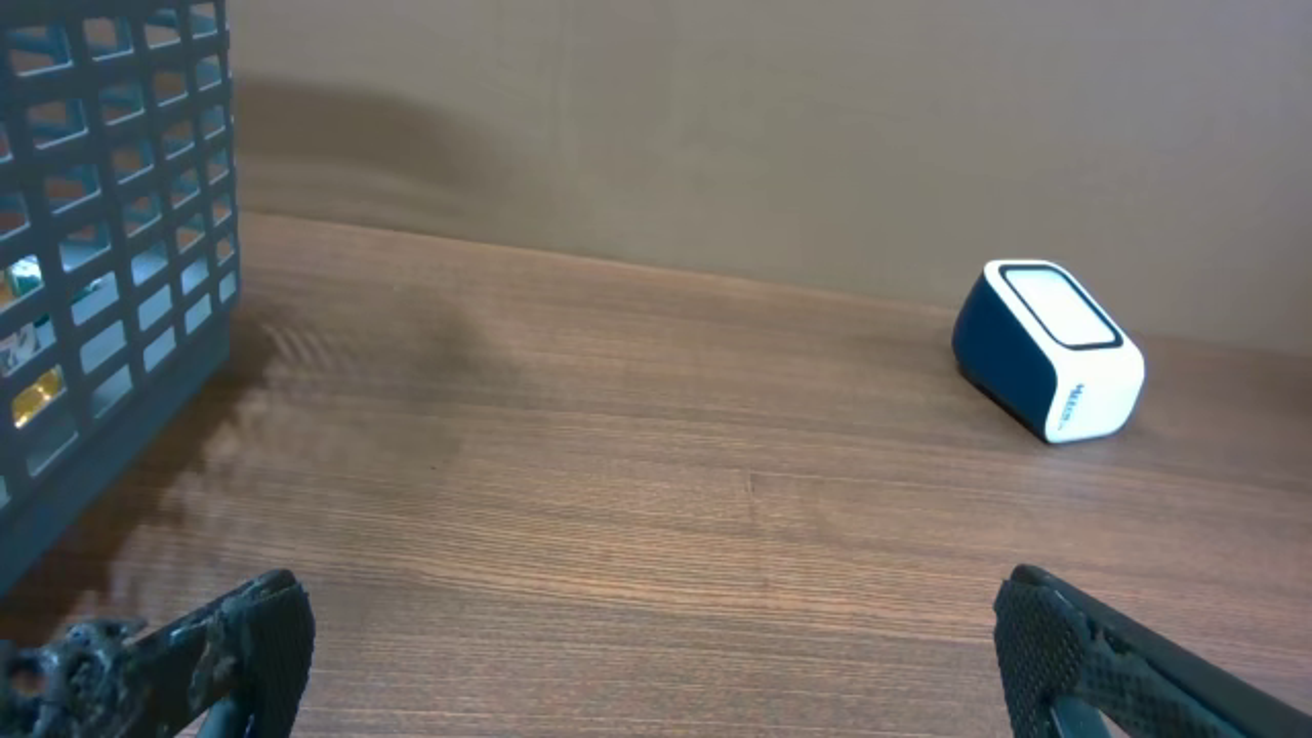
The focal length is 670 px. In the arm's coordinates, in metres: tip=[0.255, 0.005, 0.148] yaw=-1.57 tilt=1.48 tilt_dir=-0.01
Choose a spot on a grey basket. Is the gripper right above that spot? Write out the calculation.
Grey basket: pixel (115, 83)
Spot straight below the gripper: below the picture
Error right in the picture ~ -0.212 m
Error up in the picture ~ 0.208 m
Picture right, in the arm's axes = (cos(yaw), sin(yaw)) = (cos(-1.57), sin(-1.57)) = (0.001, -1.000)
Picture up, in the arm's axes = (-sin(yaw), cos(yaw)) = (1.000, 0.001)
Move = error right * picture right + error up * picture up = -0.212 * (0.001, -1.000) + 0.208 * (1.000, 0.001) = (0.208, 0.212) m
Goal = tip + move = (0.255, 0.005) + (0.208, 0.212) = (0.463, 0.217) m
Length of the move = sqrt(0.208**2 + 0.212**2) = 0.297 m
Lined up (within 0.02 m)? 0.297 >= 0.02, so no
